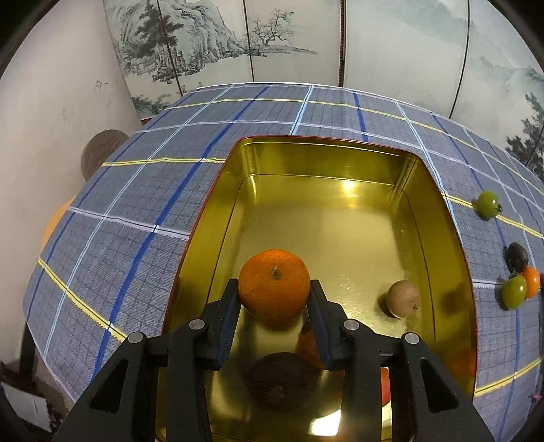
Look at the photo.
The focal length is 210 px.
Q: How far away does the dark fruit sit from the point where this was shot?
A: Somewhere near 8.9 centimetres.
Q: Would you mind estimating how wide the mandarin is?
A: Something like 3.9 centimetres.
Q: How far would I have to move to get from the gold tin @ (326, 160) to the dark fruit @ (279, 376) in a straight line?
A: About 18.1 centimetres apart.
